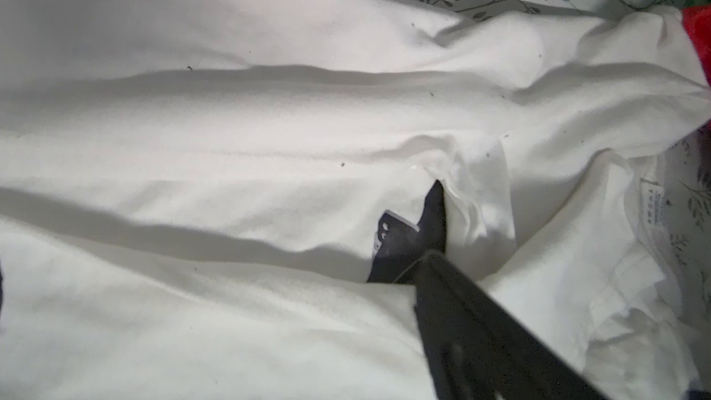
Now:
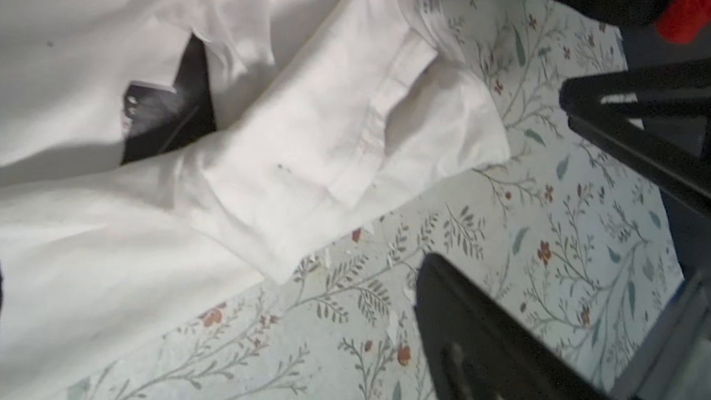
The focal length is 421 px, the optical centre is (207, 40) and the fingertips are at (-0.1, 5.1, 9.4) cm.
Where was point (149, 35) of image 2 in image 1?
[407, 176]
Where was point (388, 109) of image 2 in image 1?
[604, 319]
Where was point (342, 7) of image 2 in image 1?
[581, 202]
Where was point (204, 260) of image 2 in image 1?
[420, 397]
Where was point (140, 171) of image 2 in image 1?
[393, 295]
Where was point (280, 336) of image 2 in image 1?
out of view
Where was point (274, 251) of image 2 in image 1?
out of view
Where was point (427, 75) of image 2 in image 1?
[647, 292]
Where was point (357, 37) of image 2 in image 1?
[590, 234]
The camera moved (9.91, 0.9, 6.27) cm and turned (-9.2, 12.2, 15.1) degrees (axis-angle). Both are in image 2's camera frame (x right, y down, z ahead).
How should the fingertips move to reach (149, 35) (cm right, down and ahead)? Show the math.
Match in image 1: (407, 176)
Lens distortion: small
With the camera's turn undone = (407, 176) rotated by (9.2, -12.2, -15.1) degrees = (319, 58)
Disparity in x = 319 − 149 = 170 px
Pixels from centre = 319 − 207 = 112 px
Depth = (focal length × move right − pixels from centre × move ahead) ÷ disparity = (421 × 9.91 − 112 × 6.27) ÷ 170 = (4172.11 − 702.24) ÷ 170 = 3469.87 ÷ 170 = 20.4 cm
Right of the camera = (x − centre x) × depth ÷ focal length = (149 − 207) × 20.4 ÷ 421 = -2.8 cm
Down from the camera = (y − centre y) × depth ÷ focal length = (35 − 40) × 20.4 ÷ 421 = -0.2 cm
From the fingertips = (right, down, depth) − fingertips = (-2.8, -0.2, 20.4) − (-0.1, 5.1, 9.4) = (-2.7, -5.3, 11.0) cm
Would closing now pinch that exact spot? no
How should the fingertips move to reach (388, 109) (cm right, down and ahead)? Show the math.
Match in image 1: (604, 319)
Lens distortion: small
With the camera's turn undone = (604, 319) rotated by (9.2, -12.2, -15.1) degrees = (480, 121)
Disparity in x = 480 − 388 = 92 px
Pixels from centre = 480 − 207 = 273 px
Depth = (focal length × move right − pixels from centre × move ahead) ÷ disparity = (421 × 9.91 − 273 × 6.27) ÷ 92 = (4172.11 − 1711.71) ÷ 92 = 2460.4 ÷ 92 = 26.7 cm
Right of the camera ≈ 11.5 cm
Down from the camera ≈ 4.1 cm
From the fingertips = (right, down, depth) − fingertips = (11.5, 4.1, 26.7) − (-0.1, 5.1, 9.4) = (11.6, -1.0, 17.3) cm
Would closing now pinch that exact spot? no
